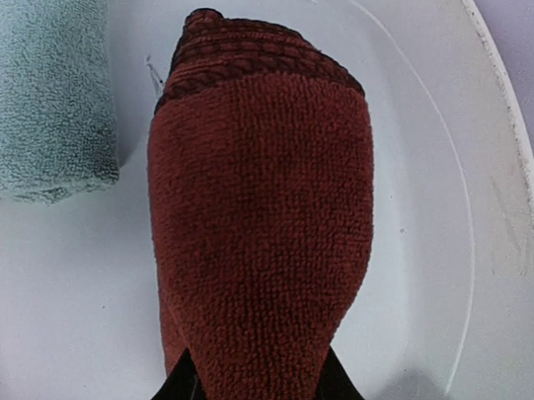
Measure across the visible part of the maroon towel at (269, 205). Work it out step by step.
Physical size: about 5.0 cm
Endpoints: (151, 205), (371, 205)
Size in pixels = 371 - 151 = 220 px
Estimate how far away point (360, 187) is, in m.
0.072
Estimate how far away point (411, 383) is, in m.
0.154
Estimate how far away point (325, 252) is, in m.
0.064
